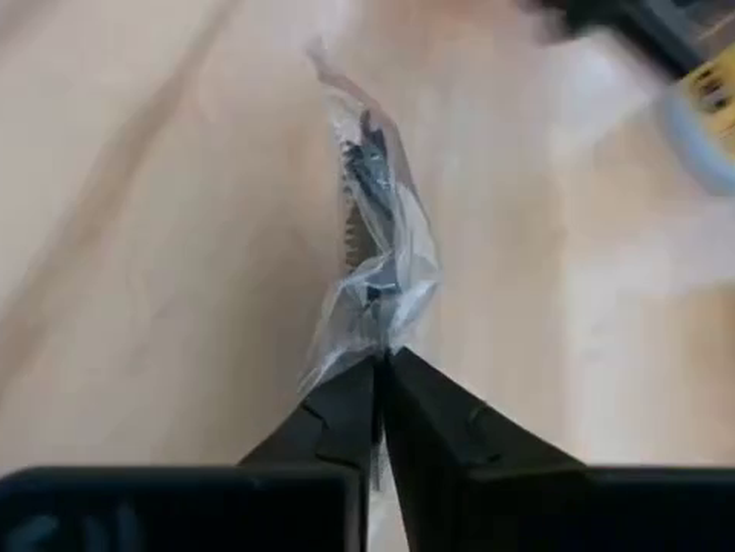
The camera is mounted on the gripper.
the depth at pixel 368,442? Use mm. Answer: 66 mm
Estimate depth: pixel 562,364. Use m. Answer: 0.229 m
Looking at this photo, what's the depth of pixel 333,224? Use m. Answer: 0.174 m
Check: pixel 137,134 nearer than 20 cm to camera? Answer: Yes
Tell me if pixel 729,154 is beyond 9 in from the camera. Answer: Yes
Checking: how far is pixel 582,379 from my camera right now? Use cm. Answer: 23.4 cm
